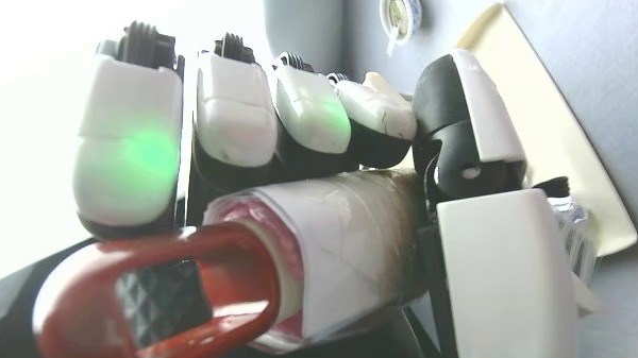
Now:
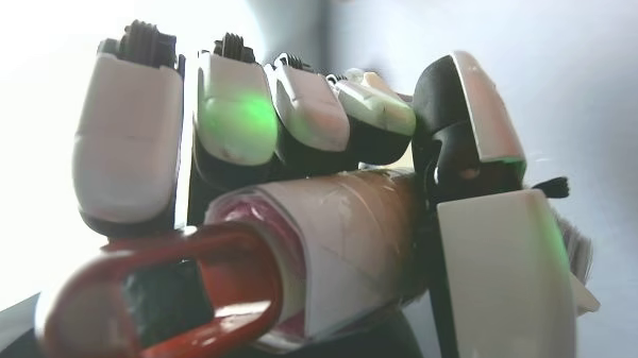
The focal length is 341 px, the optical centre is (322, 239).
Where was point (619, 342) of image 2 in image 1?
out of view
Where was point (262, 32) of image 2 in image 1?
out of view
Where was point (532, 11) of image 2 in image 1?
out of view
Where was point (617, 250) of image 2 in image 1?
out of view
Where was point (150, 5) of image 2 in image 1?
out of view
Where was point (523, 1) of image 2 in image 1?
out of view
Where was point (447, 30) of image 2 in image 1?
out of view
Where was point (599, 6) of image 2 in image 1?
out of view
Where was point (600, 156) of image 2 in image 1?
out of view
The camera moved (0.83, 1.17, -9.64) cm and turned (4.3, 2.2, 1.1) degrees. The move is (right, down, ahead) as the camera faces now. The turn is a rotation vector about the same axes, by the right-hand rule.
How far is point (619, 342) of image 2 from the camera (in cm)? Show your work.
In image 1: out of view, so can't triangulate
Estimated depth ~ 25.7 cm
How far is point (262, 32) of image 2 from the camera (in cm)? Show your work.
In image 1: out of view, so can't triangulate
Estimated depth ~ 38.0 cm
